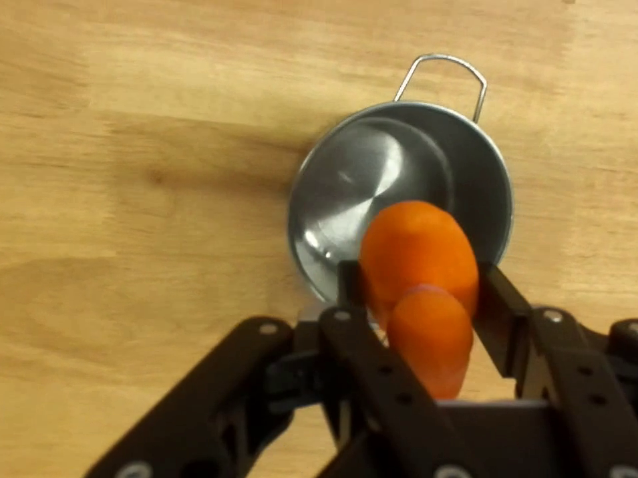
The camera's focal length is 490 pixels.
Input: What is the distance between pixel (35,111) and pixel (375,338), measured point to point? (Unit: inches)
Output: Roughly 8.6 inches
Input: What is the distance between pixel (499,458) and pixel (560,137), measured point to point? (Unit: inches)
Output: Roughly 9.0 inches
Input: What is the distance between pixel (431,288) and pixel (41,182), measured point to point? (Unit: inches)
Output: Roughly 8.3 inches
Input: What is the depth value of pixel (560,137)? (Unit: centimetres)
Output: Roughly 26.4 centimetres
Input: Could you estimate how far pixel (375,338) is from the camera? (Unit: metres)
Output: Roughly 0.112 metres
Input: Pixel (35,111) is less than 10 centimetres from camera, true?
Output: No
